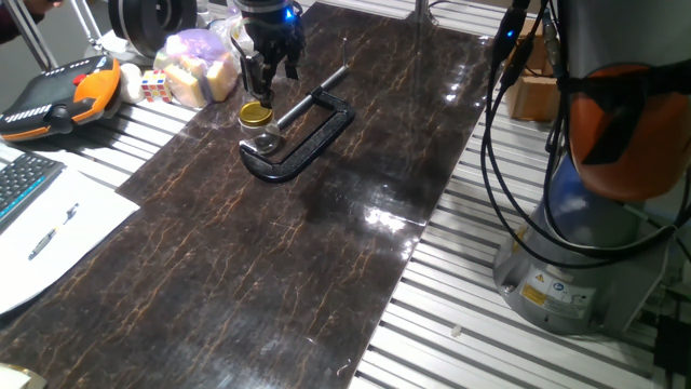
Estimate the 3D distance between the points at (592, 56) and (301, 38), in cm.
48.0
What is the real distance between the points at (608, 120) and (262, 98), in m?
0.49
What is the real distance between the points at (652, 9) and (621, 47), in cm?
3.7
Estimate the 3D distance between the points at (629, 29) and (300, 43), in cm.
51.3
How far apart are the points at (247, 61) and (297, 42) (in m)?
0.14
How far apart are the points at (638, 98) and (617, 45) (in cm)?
5.2
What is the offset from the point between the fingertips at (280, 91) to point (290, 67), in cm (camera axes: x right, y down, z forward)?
1.7, -4.3, 1.1
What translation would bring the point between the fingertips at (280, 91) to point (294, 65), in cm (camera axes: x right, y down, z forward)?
2.3, -4.5, 0.4
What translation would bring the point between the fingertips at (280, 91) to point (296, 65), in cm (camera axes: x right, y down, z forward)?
2.7, -4.4, 0.2
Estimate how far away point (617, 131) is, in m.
0.47
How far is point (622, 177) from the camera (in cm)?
48.4
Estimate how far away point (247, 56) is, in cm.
72.0
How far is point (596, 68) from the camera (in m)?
0.47
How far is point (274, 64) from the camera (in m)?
0.76
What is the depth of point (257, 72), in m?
0.73
